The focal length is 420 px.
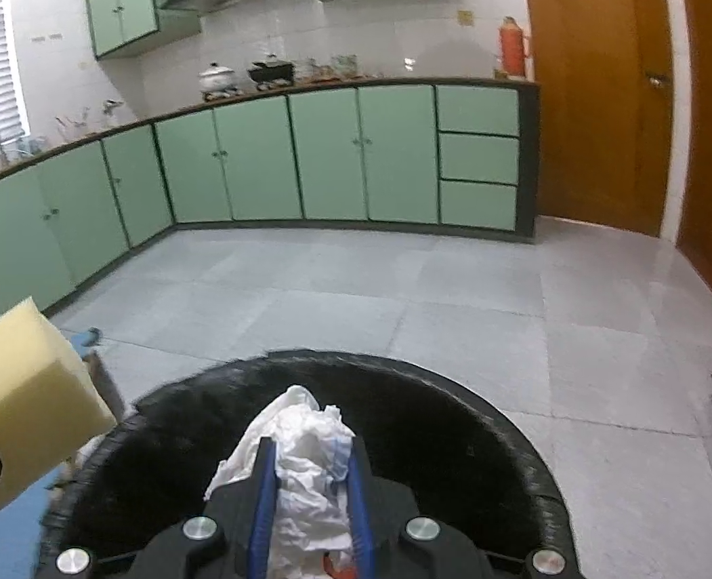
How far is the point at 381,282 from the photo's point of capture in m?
1.578

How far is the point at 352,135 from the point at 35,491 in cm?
189.4

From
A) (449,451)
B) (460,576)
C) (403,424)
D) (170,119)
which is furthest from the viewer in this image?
(170,119)

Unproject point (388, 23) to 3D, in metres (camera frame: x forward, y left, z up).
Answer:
(1.992, -0.220, 1.508)

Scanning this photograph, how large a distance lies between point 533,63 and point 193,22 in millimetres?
2049

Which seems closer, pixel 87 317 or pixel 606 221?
pixel 87 317

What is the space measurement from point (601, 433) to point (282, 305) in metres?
1.116

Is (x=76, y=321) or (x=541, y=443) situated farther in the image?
(x=76, y=321)

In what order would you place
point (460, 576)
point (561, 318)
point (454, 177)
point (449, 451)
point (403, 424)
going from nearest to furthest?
point (460, 576) < point (449, 451) < point (403, 424) < point (561, 318) < point (454, 177)

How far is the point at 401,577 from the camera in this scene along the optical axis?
6.1 centimetres

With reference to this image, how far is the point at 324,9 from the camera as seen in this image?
2.035 metres

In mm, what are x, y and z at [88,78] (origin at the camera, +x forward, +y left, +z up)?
(2081, 1693, 1494)

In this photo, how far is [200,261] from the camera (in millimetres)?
1951

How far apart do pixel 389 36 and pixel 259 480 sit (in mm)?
2454

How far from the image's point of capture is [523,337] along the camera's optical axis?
3.961 feet

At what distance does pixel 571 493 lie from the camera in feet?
2.322

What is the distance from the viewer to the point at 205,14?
7.189ft

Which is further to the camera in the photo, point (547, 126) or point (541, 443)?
point (547, 126)

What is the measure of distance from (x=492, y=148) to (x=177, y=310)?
1.490 m

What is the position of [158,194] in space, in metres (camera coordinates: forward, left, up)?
(2.277, 1.174, 0.609)

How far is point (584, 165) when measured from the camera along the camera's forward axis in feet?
6.626

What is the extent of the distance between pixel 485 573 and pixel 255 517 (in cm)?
4.8

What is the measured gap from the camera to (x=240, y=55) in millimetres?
2297
